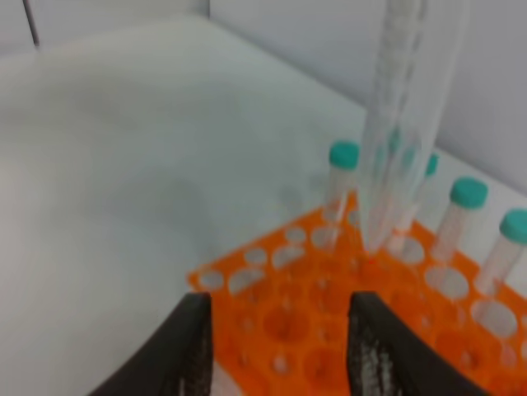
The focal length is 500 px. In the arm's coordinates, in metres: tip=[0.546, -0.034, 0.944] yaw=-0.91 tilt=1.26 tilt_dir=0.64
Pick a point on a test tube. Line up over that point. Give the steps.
Test tube: at (469, 191)
Going straight down, the gripper lands: below the image
Offset right in the image ≈ 0.137 m
Offset up in the image ≈ 0.167 m
Image right, in the arm's axes = (cos(yaw), sin(yaw)) = (cos(-0.91), sin(-0.91)) = (0.614, -0.790)
Image up, in the arm's axes = (-sin(yaw), cos(yaw)) = (0.790, 0.614)
Move = offset right × image right + offset up × image up = 0.137 × (0.614, -0.790) + 0.167 × (0.790, 0.614) = (0.216, -0.006) m
Target = tip + move = (0.546, -0.034) + (0.216, -0.006) = (0.762, -0.040) m
Length of the move = √(0.216² + (-0.006)²) = 0.216 m
Lined up already (within 0.02 m)? 0.216 ≥ 0.02, so no
